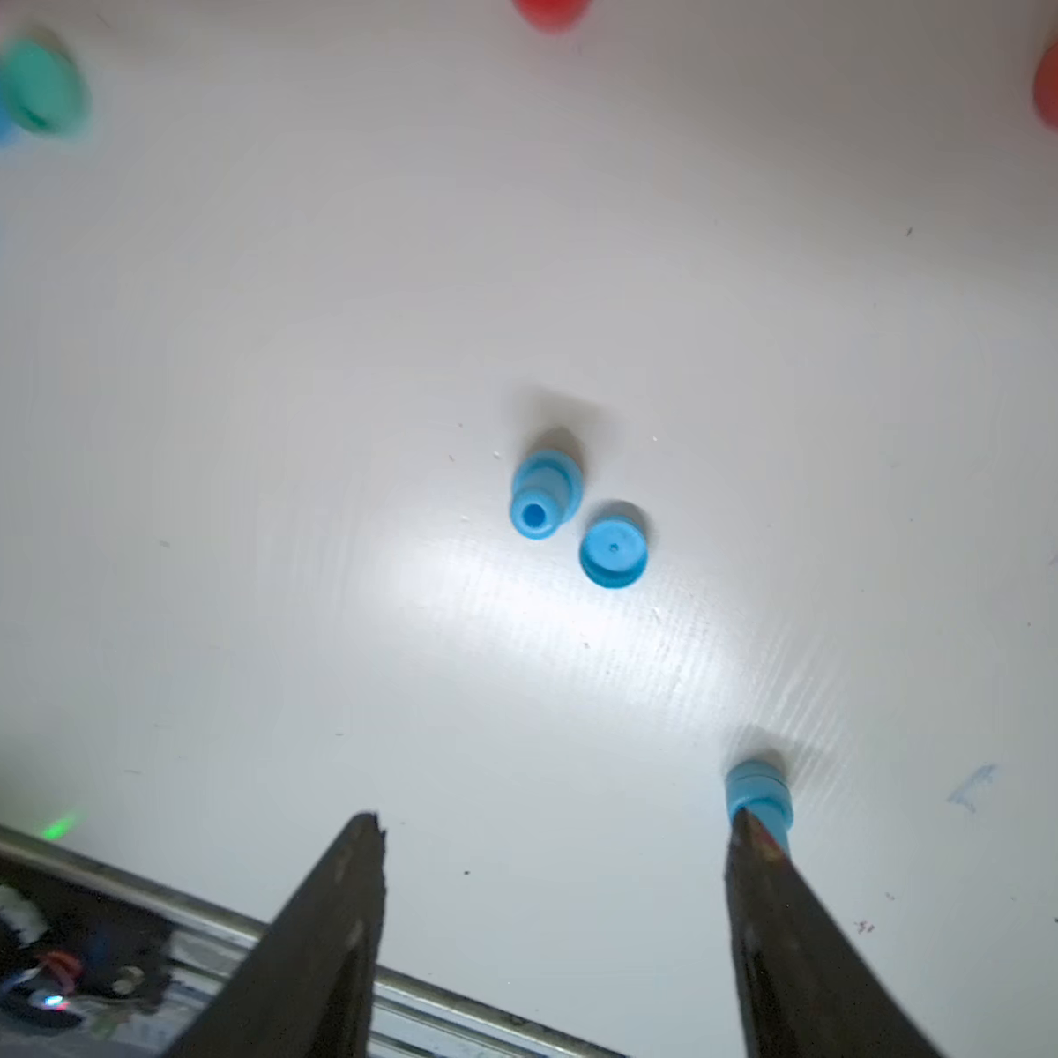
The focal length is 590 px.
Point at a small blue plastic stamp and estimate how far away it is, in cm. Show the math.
Position in the image: (549, 475)
Edge pixels: (546, 450), (546, 538)
Size in pixels = 538 - 450 = 88 px
True size ≈ 3.4 cm
Depth = focal length · true size / size in pixels = 590 · 3.4 / 88 = 22.8 cm
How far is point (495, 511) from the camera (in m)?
0.235
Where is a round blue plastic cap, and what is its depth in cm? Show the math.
Position in the image: (614, 545)
Edge pixels: (614, 515), (614, 588)
Size in pixels = 588 - 515 = 73 px
True size ≈ 2.7 cm
Depth = focal length · true size / size in pixels = 590 · 2.7 / 73 = 21.8 cm
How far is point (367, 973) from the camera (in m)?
0.089
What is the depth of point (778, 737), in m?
0.249
